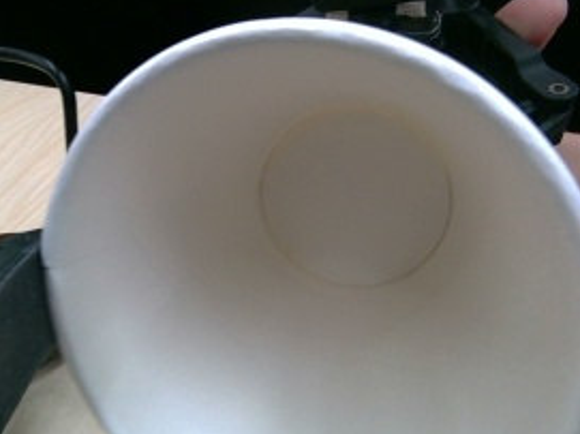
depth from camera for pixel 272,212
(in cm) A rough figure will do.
11

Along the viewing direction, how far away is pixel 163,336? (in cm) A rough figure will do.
10

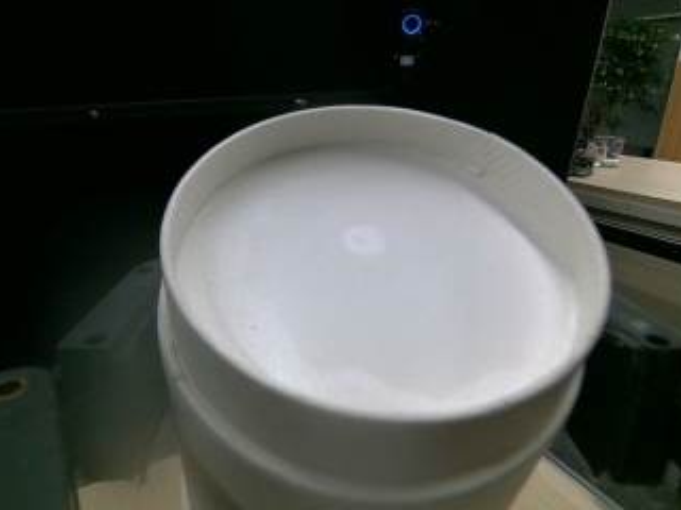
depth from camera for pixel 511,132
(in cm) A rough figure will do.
119

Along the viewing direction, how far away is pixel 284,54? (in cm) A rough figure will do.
112

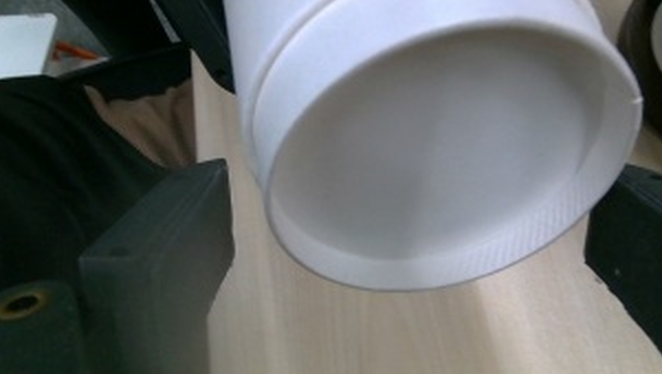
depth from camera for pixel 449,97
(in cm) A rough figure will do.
7

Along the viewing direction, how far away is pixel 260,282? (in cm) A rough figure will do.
20

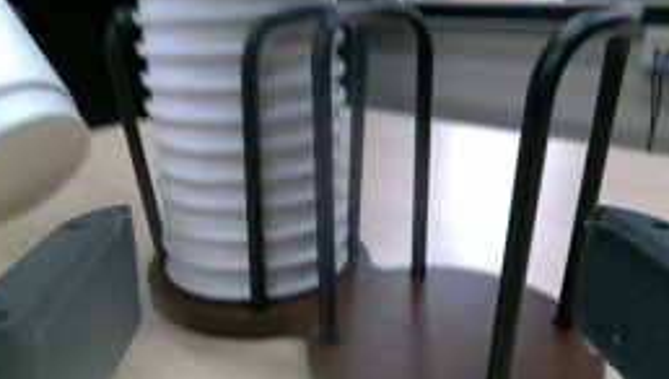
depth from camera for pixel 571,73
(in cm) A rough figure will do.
145

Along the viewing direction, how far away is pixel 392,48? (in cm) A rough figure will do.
174

